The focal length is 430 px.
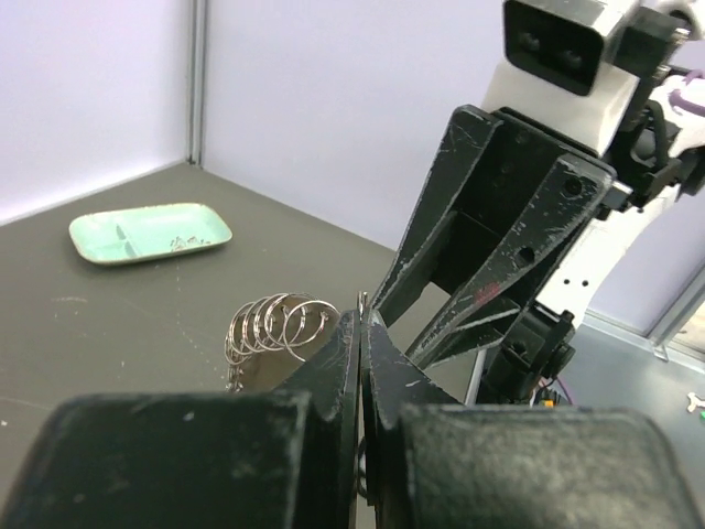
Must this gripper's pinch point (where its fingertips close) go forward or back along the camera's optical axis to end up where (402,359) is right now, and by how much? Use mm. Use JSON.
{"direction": "back", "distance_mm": 52}

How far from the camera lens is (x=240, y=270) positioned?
67.3 cm

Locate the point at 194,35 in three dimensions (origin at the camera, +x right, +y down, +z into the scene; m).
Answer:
(-0.326, -0.457, 0.850)

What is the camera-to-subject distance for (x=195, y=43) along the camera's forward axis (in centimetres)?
85.7

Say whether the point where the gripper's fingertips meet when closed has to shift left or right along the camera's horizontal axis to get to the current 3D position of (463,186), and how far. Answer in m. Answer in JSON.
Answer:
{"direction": "right", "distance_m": 0.046}

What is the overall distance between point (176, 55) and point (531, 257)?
2.936 ft

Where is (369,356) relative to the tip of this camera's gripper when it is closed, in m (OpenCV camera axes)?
(0.002, 0.002, -0.049)

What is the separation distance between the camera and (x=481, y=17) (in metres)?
0.65

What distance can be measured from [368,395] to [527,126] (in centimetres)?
15.2

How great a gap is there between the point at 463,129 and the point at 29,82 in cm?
71.2

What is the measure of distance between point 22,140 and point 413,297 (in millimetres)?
713

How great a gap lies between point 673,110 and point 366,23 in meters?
0.53

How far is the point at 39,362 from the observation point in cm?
46.2

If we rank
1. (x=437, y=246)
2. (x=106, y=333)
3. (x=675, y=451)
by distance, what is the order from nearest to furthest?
(x=437, y=246), (x=106, y=333), (x=675, y=451)

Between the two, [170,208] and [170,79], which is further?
[170,79]

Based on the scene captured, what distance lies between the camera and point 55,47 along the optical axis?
0.64m

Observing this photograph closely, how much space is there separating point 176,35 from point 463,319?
88.6 cm

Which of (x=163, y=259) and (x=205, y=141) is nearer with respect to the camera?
(x=163, y=259)

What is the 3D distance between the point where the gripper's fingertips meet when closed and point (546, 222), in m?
0.09

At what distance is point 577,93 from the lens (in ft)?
0.57

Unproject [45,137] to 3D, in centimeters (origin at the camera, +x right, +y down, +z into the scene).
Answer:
(-49.5, -20.3, 67.4)

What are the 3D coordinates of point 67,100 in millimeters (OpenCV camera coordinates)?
(-466, -264, 683)

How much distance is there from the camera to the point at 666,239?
0.70m

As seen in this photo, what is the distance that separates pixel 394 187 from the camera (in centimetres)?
83.4

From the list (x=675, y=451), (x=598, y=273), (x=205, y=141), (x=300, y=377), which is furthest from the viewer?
(x=205, y=141)

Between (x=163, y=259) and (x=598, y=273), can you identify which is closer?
(x=598, y=273)

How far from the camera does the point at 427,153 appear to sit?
779 mm
